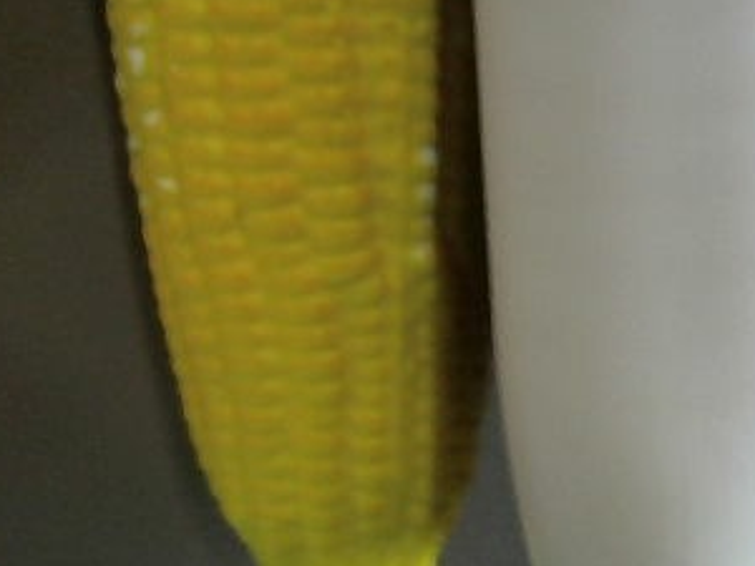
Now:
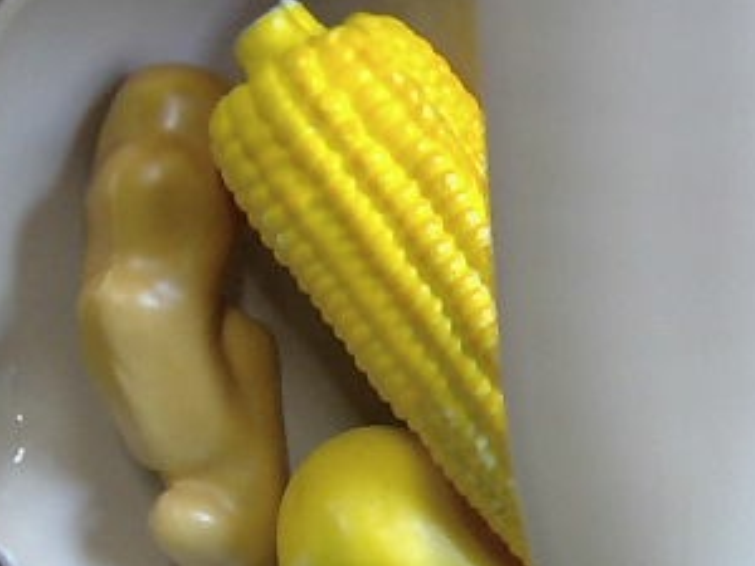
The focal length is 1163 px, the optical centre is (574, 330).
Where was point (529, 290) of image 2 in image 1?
moved
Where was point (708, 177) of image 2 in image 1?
moved
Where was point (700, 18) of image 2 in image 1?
moved
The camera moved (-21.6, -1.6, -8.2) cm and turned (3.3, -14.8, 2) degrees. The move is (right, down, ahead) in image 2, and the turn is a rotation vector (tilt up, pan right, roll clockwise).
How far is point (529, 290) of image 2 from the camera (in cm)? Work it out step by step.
In image 1: it moved, so can't triangulate
Depth by eye ~ 10.7 cm
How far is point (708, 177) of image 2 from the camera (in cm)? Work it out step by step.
In image 1: it moved, so can't triangulate
Depth by eye ~ 9.9 cm
